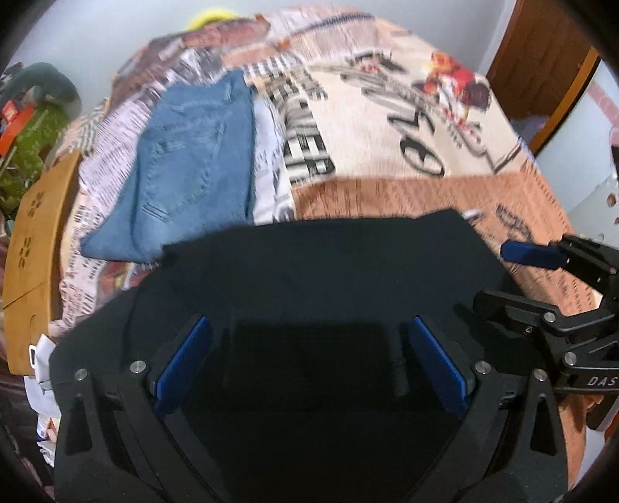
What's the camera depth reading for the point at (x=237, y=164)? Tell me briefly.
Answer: It's about 22.6 cm away.
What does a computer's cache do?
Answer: It keeps recently or often used data close at hand so that it can be fetched more quickly.
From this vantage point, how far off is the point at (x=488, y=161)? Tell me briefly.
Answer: 24.3 cm, roughly.
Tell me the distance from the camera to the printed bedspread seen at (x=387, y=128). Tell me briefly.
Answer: Close to 22.6 cm.
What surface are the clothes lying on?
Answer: A bed with a newspaper-style printed cover
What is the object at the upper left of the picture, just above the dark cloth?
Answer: It is a folded piece of blue denim clothing with a pocket showing.
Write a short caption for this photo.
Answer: A robot's gripper with blue pads reaches toward clothes laid out on a bed.
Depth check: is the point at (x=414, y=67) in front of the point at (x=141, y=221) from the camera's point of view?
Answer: no
